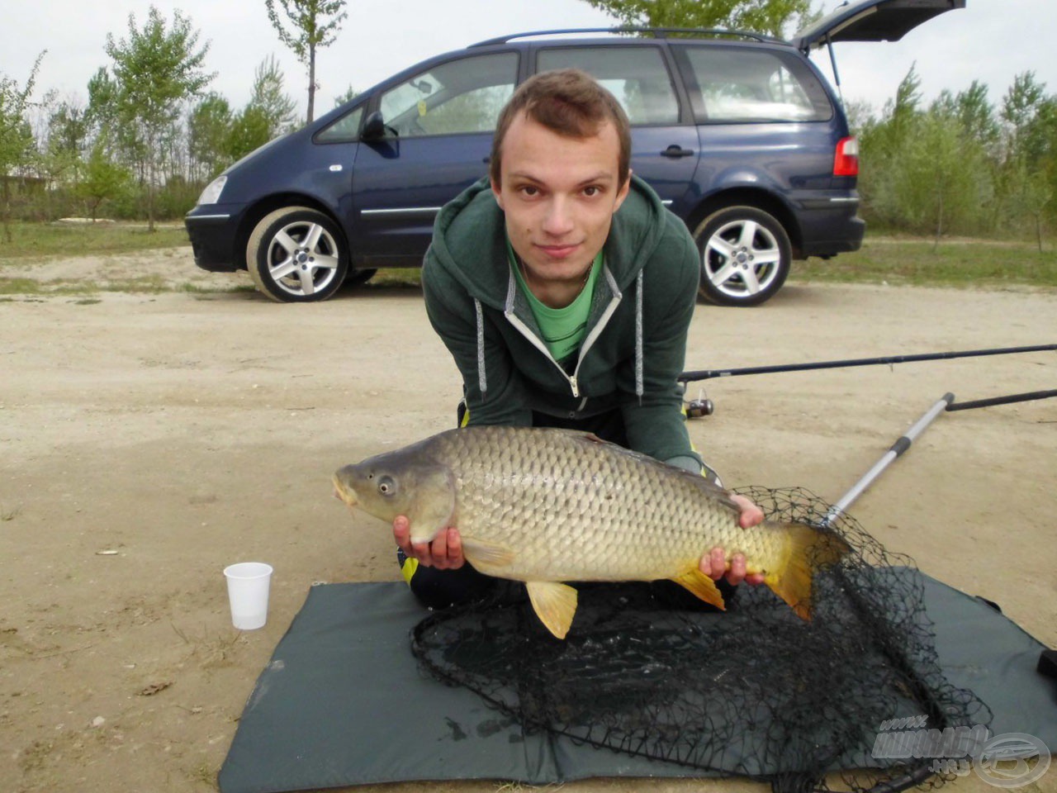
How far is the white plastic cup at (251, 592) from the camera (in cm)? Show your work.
Edge pixels: (248, 562), (248, 631)
Real size ≈ 14.0 cm
Size in the image = 631 - 562 = 69 px
Focal length ≈ 980 px
Distance = focal length × real size / size in the image = 980 × 14.0 / 69 = 198.8 cm
